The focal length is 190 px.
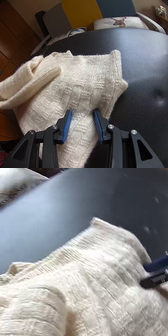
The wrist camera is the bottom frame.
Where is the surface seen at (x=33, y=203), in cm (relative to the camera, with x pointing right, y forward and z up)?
(-12.2, 46.7, 12.7)

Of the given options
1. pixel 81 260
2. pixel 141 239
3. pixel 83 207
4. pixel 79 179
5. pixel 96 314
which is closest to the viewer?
pixel 96 314

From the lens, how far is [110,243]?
319mm

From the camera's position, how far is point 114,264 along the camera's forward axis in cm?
28.4

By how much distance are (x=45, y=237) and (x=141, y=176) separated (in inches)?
15.26

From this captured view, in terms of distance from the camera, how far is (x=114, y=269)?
279 millimetres

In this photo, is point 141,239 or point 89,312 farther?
point 141,239

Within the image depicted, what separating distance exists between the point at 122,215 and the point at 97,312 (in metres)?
0.263

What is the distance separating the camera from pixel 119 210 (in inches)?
17.08

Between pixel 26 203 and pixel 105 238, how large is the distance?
0.253 meters

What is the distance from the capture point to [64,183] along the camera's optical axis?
20.98 inches

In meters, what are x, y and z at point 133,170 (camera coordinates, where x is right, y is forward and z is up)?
(0.170, 0.598, 0.285)

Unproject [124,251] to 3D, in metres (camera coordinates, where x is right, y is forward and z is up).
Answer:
(0.064, 0.303, 0.003)

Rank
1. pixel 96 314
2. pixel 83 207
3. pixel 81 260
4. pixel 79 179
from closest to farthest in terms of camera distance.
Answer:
pixel 96 314 → pixel 81 260 → pixel 83 207 → pixel 79 179

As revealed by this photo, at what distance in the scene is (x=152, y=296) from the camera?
0.256 metres

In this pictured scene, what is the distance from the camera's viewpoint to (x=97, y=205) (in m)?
0.447

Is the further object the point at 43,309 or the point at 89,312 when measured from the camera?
the point at 89,312

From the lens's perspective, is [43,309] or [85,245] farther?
[85,245]

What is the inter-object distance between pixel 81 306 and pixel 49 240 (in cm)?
18.2

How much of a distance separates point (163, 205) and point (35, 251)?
0.335 meters

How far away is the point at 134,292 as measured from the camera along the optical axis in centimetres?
25.9

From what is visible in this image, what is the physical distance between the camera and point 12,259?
1.132 ft

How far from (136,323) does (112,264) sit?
9.3 centimetres
